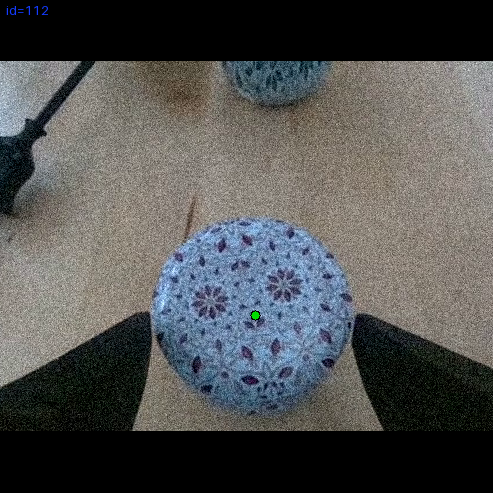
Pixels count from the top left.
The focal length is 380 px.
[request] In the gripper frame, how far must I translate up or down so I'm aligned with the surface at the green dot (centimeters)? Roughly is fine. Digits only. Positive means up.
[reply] +1
